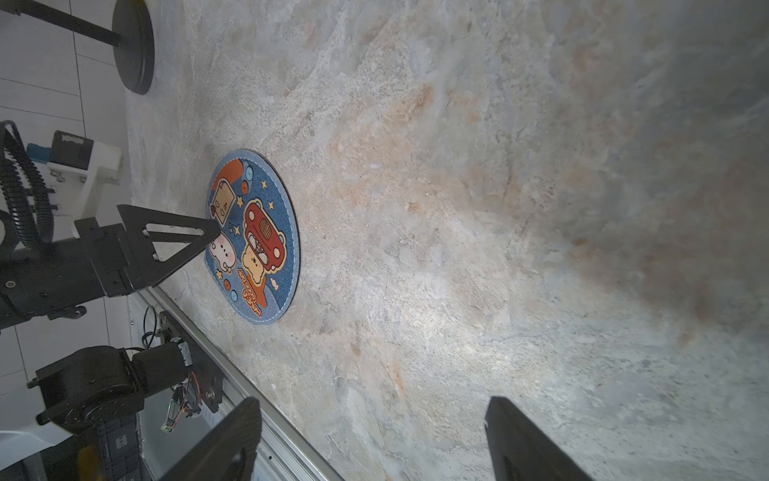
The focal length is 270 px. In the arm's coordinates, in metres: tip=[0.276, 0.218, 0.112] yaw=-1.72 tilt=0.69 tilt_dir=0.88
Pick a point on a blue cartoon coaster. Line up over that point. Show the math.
Blue cartoon coaster: at (252, 256)
Spot straight below the gripper: (463, 317)
Offset right in the image ≈ -0.238 m
Offset up in the image ≈ 0.017 m
Image right, in the arm's axes = (cos(yaw), sin(yaw)) = (cos(-1.72), sin(-1.72)) = (-0.149, -0.989)
Image up, in the arm's axes = (-sin(yaw), cos(yaw)) = (0.989, -0.149)
Move = offset right × image right + offset up × image up = -0.238 × (-0.149, -0.989) + 0.017 × (0.989, -0.149) = (0.052, 0.233) m
Target = tip + move = (0.276, 0.218) + (0.052, 0.233) = (0.328, 0.451) m
Distance to move = √(0.052² + 0.233²) = 0.239 m
Lined up already (within 0.02 m)? 0.239 ≥ 0.02, so no
